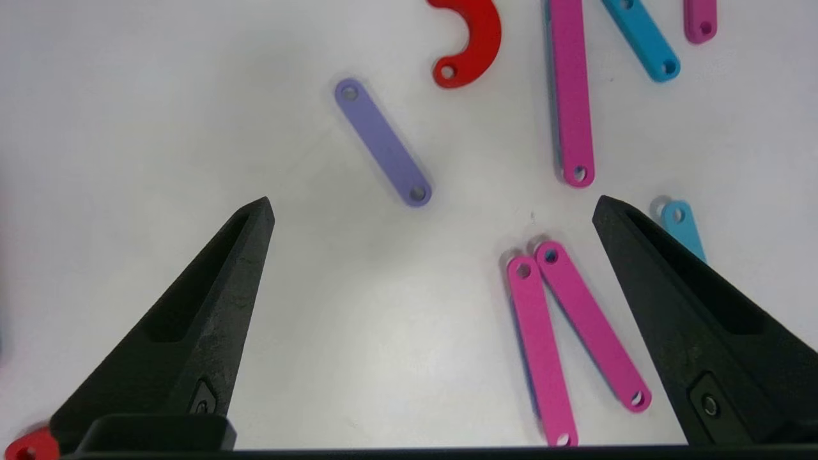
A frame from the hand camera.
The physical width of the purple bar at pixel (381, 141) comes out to 0.7in.
